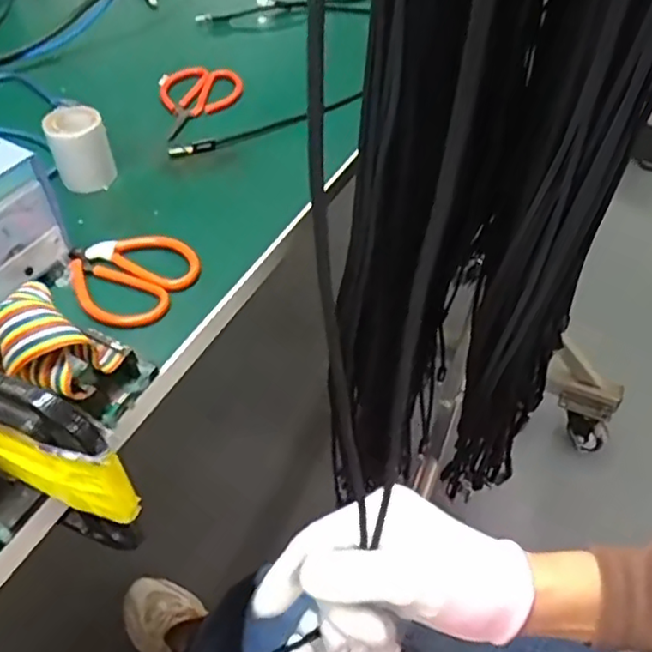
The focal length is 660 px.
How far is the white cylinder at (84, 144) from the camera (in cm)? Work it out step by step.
Edge pixels: (66, 106), (95, 192)
Physical span: about 6.9 cm
Span in pixels = sqrt((95 - 66)^2 + (192 - 106)^2) = 91 px
Distance = focal length * physical span / span in pixels = 660 * 6.9 / 91 = 50.0 cm
